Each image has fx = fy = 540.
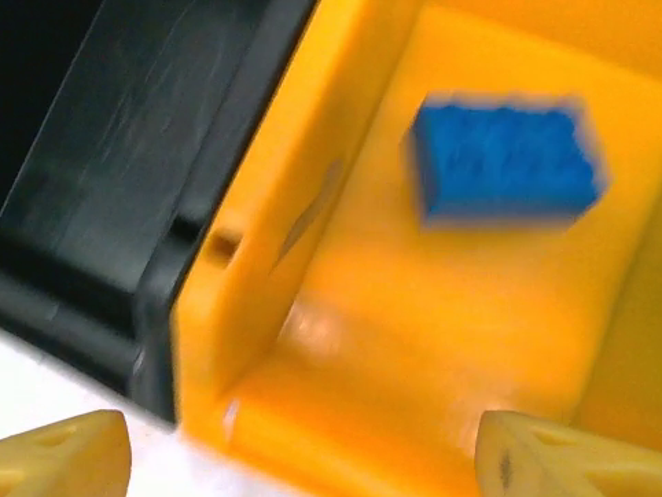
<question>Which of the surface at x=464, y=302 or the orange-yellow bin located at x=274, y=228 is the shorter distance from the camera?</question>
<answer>The orange-yellow bin located at x=274, y=228, it seems.</answer>
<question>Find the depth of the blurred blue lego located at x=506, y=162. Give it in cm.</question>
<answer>15.9 cm.</answer>
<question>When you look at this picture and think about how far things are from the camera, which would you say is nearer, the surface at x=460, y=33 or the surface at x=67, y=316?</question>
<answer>I'd say the surface at x=67, y=316.</answer>
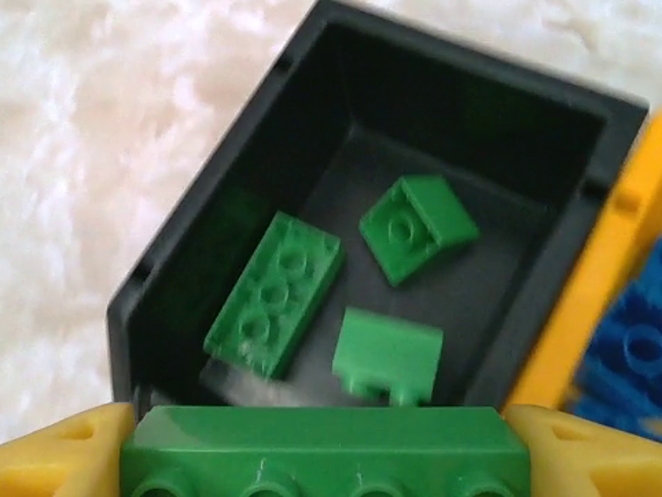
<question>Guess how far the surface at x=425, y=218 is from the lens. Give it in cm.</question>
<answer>Depth: 21.7 cm.</answer>
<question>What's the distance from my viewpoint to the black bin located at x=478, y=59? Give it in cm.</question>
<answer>Around 18.5 cm.</answer>
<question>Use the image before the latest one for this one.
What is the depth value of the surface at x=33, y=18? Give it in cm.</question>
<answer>About 18.2 cm.</answer>
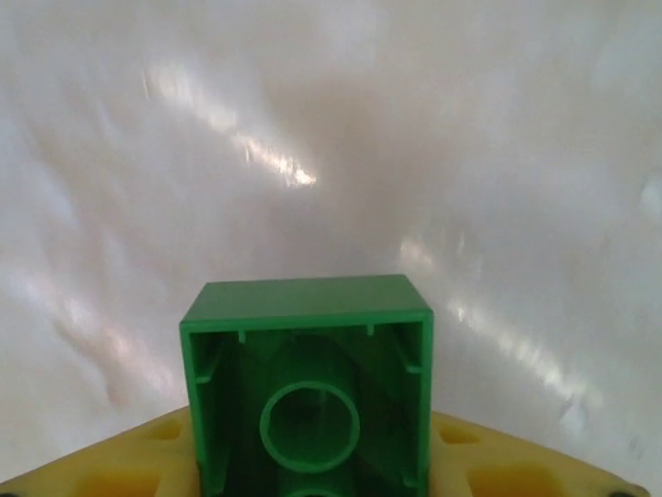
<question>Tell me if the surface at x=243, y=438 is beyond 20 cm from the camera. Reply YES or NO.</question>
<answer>NO</answer>
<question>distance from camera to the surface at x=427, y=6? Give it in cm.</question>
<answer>Estimated at 12.5 cm.</answer>
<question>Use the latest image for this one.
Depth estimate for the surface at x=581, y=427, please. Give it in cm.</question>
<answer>I'd say 13.2 cm.</answer>
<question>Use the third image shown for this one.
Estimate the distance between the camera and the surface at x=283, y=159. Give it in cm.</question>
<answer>Approximately 12.8 cm.</answer>
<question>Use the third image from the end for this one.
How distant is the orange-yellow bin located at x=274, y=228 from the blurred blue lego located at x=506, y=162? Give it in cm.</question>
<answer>Just about 7.5 cm.</answer>
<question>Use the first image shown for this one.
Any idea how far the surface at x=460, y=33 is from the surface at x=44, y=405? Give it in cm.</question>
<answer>It comes to 20.6 cm.</answer>
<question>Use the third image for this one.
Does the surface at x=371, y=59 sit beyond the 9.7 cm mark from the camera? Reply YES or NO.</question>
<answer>YES</answer>
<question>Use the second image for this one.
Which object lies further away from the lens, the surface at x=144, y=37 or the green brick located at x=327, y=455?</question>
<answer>The surface at x=144, y=37 is further away.</answer>
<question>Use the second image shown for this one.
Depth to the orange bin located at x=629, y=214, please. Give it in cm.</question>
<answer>Roughly 16.0 cm.</answer>
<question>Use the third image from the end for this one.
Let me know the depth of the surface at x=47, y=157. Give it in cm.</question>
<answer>20.5 cm, roughly.</answer>
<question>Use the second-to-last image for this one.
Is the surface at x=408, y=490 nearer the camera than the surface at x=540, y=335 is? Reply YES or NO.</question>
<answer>YES</answer>
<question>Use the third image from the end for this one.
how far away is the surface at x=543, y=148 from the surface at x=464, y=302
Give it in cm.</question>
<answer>Approximately 5.6 cm.</answer>
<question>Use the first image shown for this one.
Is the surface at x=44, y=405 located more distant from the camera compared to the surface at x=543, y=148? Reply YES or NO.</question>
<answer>YES</answer>
